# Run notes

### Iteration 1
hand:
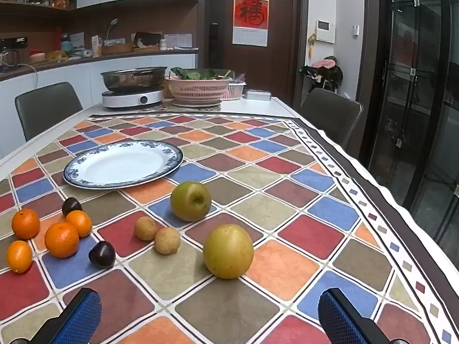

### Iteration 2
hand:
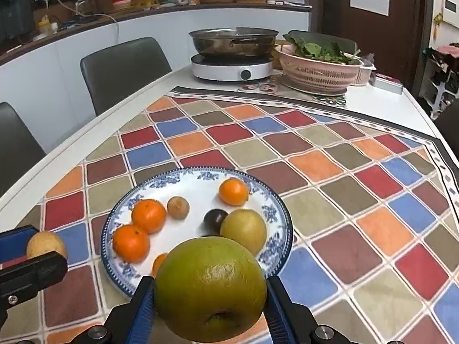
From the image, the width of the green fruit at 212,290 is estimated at 5 cm.
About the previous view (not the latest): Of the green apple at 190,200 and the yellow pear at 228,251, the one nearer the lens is the yellow pear.
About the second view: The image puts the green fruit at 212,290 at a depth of 9 cm.
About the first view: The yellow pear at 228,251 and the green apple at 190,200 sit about 9 cm from each other.
